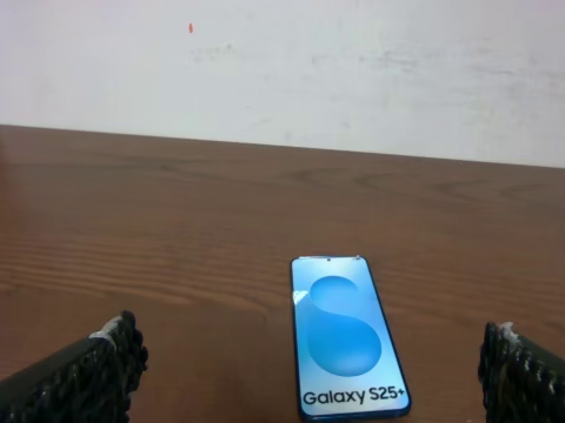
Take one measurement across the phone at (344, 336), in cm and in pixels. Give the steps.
Real size ≈ 7.3 cm
Edge pixels: (295, 339), (389, 334)
Apparent size = √((389 − 295)² + (339 − 334)²) = 94 px
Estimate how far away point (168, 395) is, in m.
0.25
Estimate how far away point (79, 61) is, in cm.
57.0
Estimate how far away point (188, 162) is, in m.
0.55
